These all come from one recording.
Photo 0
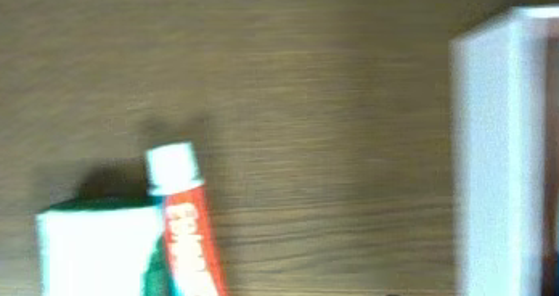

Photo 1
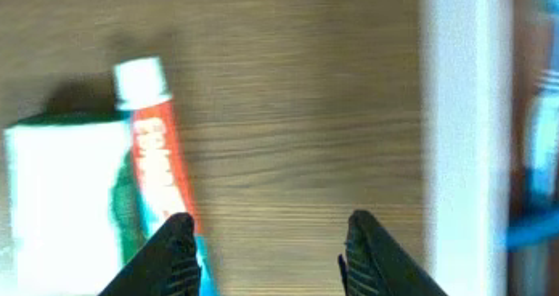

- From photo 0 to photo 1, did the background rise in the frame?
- yes
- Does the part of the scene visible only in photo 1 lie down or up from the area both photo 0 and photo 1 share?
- down
